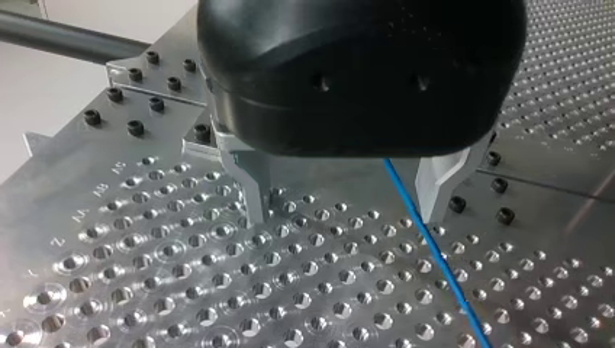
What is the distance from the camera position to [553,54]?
1.625ft

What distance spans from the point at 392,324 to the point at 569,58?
16.84 inches

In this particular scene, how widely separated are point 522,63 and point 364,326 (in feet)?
1.237

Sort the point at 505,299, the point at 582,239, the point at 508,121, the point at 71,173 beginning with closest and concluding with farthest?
the point at 505,299 → the point at 71,173 → the point at 582,239 → the point at 508,121

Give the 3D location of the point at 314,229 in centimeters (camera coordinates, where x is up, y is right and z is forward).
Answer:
(-2.6, 0.2, 25.0)

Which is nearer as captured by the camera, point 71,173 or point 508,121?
point 71,173

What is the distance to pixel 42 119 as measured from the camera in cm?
138.2

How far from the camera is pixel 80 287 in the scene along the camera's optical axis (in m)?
0.203

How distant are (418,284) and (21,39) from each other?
438 mm

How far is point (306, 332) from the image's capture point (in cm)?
20.2

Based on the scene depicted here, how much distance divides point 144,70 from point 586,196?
0.340 m

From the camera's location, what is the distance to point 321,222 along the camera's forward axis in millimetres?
254

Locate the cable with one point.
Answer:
(431, 239)

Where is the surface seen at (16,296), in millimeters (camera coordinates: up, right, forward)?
(-50, -130, 195)

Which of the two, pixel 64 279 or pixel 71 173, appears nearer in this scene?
pixel 64 279

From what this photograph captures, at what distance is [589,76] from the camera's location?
46.5cm

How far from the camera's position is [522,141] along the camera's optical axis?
1.155ft

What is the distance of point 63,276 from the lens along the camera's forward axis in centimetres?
20.5
